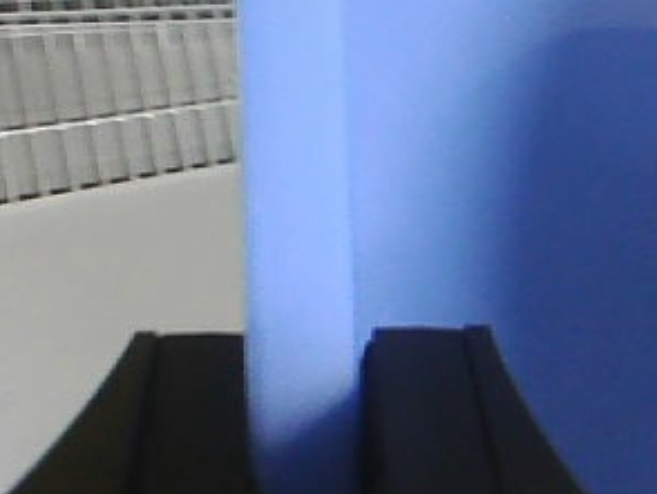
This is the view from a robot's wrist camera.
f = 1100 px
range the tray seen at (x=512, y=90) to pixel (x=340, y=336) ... 9 centimetres.
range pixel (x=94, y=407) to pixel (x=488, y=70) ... 11 centimetres.
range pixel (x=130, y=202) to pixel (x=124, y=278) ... 9 centimetres.
